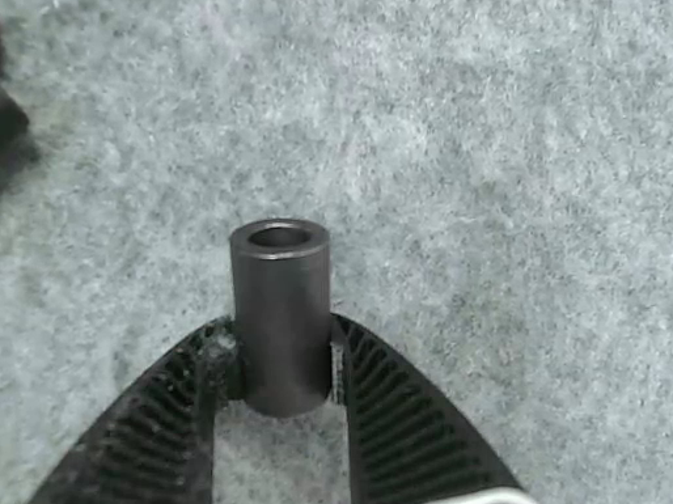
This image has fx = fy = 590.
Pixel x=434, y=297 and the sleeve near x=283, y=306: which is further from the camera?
pixel x=434, y=297
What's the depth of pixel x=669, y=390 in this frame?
7.3 inches
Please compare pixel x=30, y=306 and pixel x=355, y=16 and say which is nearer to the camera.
pixel x=30, y=306
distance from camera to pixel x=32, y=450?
4.6 inches
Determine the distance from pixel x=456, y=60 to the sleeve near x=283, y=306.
3.3 inches
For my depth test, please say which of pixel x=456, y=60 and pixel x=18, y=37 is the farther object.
pixel x=456, y=60
